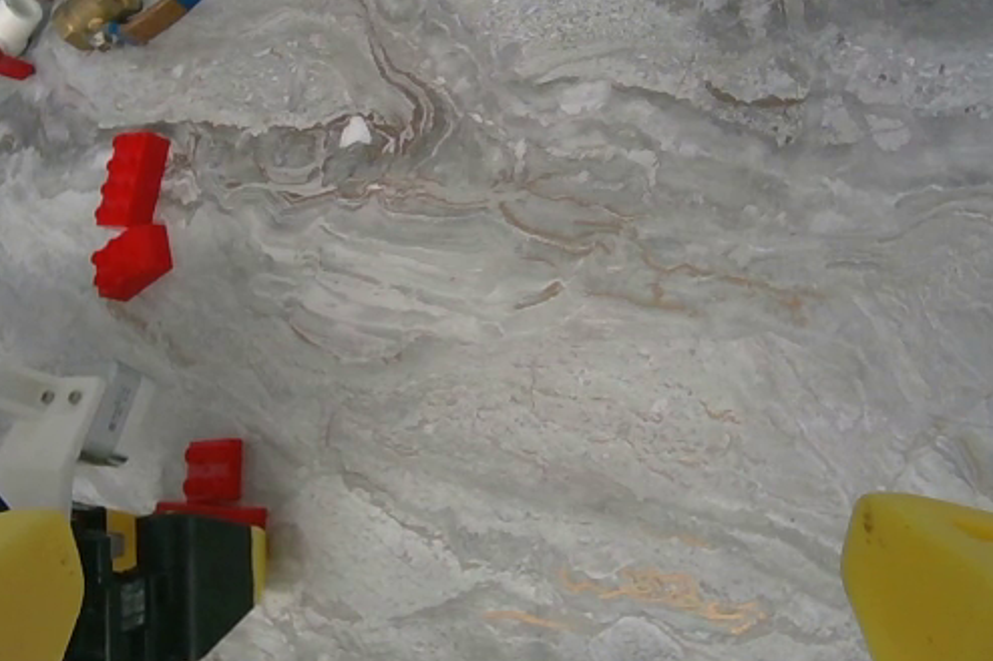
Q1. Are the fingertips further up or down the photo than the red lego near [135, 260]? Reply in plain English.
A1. In the photo, the fingertips appear further down.

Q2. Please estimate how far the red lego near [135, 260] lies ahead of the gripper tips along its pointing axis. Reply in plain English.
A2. About 14.2 in, forward only.

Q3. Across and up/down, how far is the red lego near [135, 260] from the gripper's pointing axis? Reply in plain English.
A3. Go 7.6 in to the left and 5.6 in down.

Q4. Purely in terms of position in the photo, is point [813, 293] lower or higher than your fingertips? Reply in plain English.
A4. Point [813, 293] is higher in the photo.

